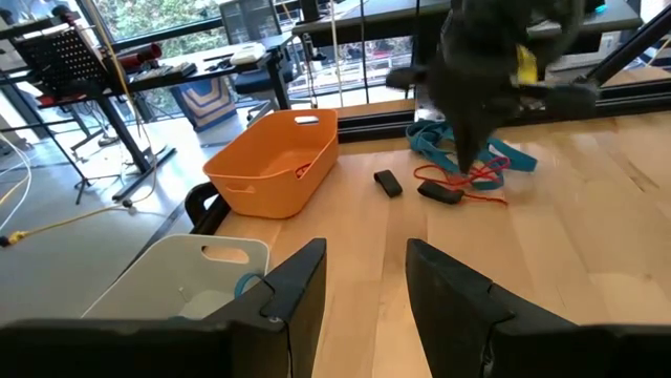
<question>What about the orange basket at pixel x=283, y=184, within 14 centimeters of the jaw tips? Yes or no?</question>
<answer>No</answer>
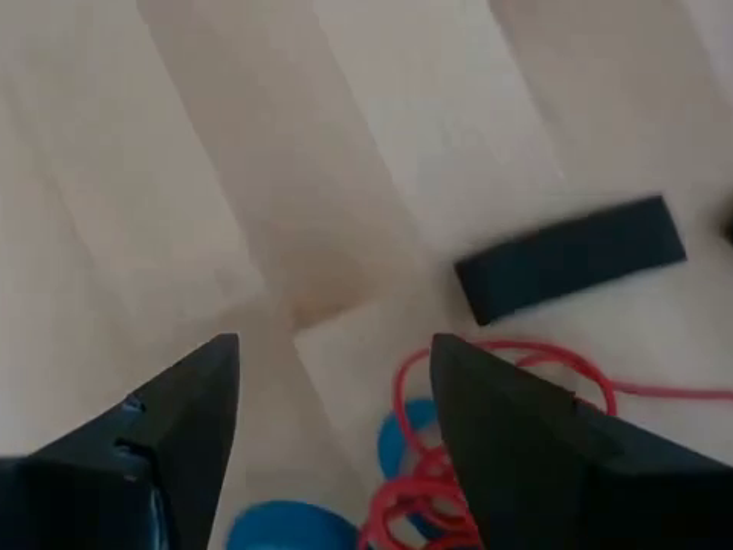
<question>What about the black strip at pixel x=591, y=249, within 4.2 centimeters of the jaw tips? Yes or no?</question>
<answer>No</answer>
